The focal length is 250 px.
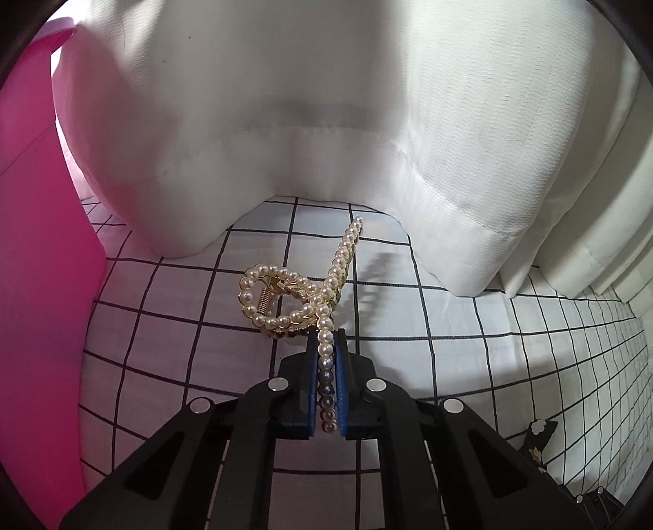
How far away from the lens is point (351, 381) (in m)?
0.08

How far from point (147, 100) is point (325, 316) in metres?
0.14

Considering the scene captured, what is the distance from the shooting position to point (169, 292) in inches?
5.61

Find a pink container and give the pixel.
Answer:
[36, 264]

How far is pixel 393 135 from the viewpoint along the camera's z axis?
153 millimetres

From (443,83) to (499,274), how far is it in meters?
0.17

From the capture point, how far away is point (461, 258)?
14.1cm

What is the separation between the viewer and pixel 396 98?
0.13m

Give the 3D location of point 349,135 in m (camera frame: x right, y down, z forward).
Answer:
(0.017, -0.102, 0.167)

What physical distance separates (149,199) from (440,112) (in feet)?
0.56

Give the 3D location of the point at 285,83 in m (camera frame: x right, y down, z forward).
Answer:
(-0.028, -0.127, 0.132)

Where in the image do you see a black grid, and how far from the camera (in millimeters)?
[449,326], 153 millimeters

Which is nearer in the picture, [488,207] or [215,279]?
[488,207]

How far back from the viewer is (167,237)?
14.5 cm

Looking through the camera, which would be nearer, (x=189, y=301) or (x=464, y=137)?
(x=464, y=137)

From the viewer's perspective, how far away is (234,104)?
5.04 inches

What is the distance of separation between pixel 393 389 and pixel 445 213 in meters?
0.10

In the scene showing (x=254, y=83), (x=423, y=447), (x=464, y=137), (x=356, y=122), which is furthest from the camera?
(x=356, y=122)

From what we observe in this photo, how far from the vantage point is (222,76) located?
104 mm
